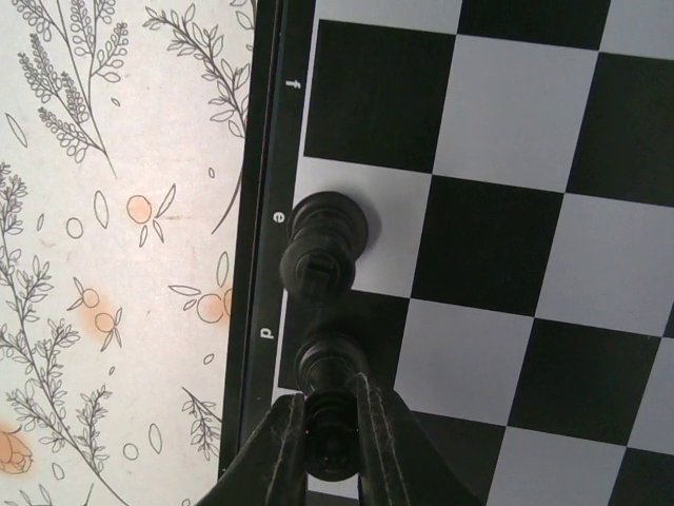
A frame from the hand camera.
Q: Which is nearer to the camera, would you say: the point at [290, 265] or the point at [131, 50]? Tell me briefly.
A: Going with the point at [290, 265].
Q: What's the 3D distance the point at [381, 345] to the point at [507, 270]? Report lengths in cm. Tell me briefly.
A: approx 4 centimetres
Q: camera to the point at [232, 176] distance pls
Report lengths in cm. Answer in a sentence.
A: The camera is 13 centimetres from the point at [232, 176].
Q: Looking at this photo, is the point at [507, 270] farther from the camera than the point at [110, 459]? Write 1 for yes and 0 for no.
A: 0
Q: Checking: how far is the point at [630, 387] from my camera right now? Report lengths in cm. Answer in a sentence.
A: The camera is 12 centimetres from the point at [630, 387].
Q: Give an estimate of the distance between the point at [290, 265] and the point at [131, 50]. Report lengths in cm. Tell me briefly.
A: Around 9 centimetres, point to point.
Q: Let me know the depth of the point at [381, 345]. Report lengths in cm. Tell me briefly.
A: Roughly 12 centimetres.
